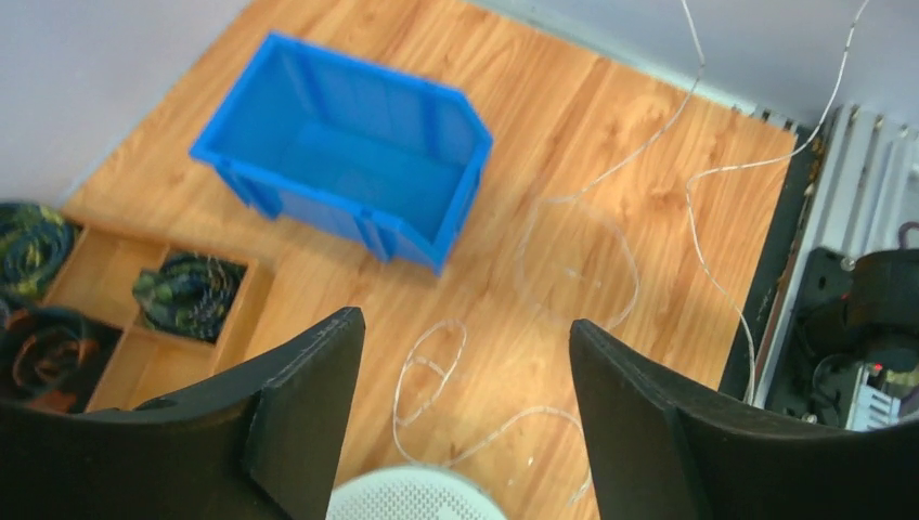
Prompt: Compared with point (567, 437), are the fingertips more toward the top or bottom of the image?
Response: top

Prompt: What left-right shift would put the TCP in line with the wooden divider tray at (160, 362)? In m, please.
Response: left 0.300 metres

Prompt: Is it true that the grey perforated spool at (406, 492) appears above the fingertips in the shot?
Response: no

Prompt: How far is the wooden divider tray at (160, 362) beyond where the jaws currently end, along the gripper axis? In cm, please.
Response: 12.9 centimetres

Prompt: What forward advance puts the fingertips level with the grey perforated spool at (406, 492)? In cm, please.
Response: 1.4 centimetres

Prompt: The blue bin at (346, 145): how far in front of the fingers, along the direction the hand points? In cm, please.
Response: 36.9 centimetres

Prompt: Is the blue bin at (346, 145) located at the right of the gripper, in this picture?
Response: no

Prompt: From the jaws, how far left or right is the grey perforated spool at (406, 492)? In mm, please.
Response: left 47 millimetres

